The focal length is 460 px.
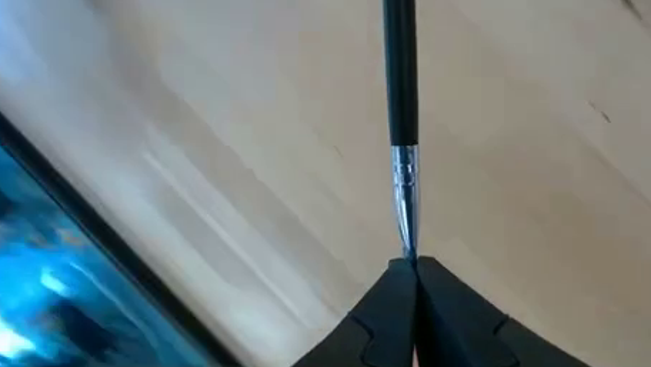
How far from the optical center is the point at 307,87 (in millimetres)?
289

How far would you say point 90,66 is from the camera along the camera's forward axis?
410mm

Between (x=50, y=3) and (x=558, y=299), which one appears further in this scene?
(x=50, y=3)

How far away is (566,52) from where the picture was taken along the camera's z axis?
0.20 meters

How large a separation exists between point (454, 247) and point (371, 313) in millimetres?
214

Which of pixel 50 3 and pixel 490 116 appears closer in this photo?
pixel 490 116

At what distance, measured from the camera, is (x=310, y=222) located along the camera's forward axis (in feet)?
1.11

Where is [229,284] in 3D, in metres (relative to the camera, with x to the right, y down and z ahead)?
(-0.089, 0.096, 0.442)

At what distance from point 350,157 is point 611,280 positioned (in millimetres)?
164

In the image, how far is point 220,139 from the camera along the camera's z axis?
1.166ft

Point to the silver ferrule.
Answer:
(407, 226)

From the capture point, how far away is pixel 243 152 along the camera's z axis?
0.35m

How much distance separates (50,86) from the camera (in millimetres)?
461

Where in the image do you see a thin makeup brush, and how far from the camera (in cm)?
(399, 53), 9.0 cm

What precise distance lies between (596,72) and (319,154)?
0.556 ft

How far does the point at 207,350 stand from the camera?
51.1 centimetres

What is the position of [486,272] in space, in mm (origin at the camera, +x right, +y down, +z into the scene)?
(97, 54, 270)

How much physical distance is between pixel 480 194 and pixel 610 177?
0.07 m

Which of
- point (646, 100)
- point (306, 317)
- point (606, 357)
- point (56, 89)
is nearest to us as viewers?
point (646, 100)
